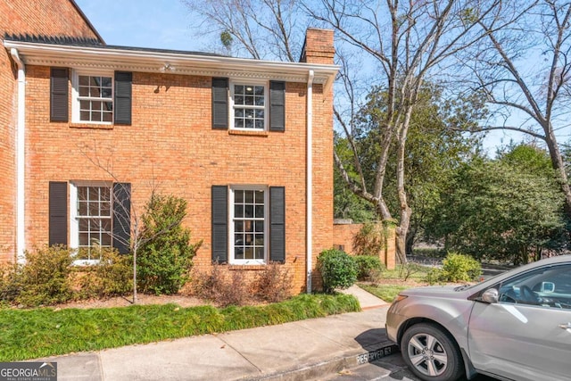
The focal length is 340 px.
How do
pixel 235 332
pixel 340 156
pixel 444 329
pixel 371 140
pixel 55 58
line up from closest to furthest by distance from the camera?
1. pixel 444 329
2. pixel 235 332
3. pixel 55 58
4. pixel 371 140
5. pixel 340 156

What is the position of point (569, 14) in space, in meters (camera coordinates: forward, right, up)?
(14.50, 12.08, 7.47)

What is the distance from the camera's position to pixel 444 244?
2175 centimetres

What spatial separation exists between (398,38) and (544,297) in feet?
44.2

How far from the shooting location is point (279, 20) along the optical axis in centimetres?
1783

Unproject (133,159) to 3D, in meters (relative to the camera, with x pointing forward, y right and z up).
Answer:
(8.02, -3.58, 0.73)

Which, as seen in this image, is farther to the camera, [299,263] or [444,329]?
[299,263]

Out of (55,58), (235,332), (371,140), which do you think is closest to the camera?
(235,332)

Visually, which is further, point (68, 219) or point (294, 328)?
point (68, 219)

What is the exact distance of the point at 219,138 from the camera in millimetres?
8352

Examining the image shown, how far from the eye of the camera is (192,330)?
5.63m

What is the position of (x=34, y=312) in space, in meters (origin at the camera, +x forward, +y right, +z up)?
(5.80, -4.27, -2.08)

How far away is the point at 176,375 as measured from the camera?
421 cm

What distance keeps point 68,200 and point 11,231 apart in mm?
1273

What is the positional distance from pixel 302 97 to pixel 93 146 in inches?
202

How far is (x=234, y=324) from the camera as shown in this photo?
5.95 m

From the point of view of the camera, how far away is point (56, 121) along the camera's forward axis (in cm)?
778

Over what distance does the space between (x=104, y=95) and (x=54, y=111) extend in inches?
45.3

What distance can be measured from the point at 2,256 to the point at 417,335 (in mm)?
8193

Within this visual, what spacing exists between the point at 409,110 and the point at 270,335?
1286cm

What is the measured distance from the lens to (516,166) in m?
16.9

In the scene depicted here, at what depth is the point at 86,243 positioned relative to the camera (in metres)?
8.07
